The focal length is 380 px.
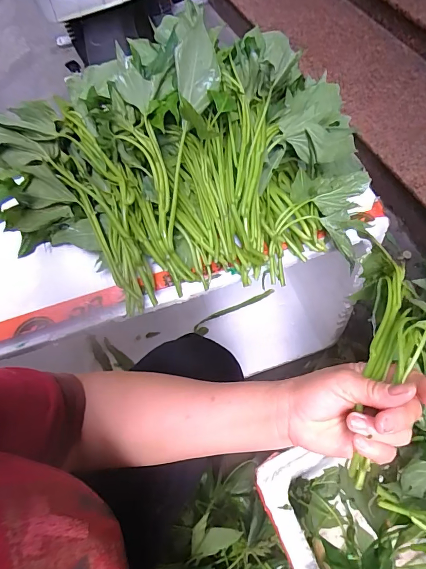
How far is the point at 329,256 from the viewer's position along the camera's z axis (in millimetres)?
827

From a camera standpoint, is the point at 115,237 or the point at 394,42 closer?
the point at 115,237

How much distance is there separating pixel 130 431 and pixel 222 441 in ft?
0.272

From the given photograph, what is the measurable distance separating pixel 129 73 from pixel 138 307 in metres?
0.256

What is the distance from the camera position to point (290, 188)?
0.484 meters

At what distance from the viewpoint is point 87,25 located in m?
0.966

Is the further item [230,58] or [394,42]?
[394,42]

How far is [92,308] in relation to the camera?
472 millimetres

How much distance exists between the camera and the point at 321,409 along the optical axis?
0.285 metres

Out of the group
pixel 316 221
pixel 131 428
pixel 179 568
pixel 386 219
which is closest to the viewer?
pixel 131 428

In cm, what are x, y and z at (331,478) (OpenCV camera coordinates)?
(22.2, 36.4, 67.6)

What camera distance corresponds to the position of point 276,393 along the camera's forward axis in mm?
311

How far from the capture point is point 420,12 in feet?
3.781

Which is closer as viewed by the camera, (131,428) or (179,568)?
(131,428)

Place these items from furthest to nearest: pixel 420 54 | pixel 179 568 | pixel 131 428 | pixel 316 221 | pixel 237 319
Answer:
pixel 420 54 > pixel 237 319 > pixel 179 568 > pixel 316 221 > pixel 131 428

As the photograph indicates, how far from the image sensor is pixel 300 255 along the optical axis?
1.548 feet

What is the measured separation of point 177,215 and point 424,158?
779 mm

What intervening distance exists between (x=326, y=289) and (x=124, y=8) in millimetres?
751

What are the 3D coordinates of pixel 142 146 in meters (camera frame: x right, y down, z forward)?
(-0.077, -0.152, 0.446)

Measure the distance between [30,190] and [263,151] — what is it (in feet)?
0.959

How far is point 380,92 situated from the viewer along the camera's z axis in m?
1.099

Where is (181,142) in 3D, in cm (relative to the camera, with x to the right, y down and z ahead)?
(-3.6, -16.9, 47.5)
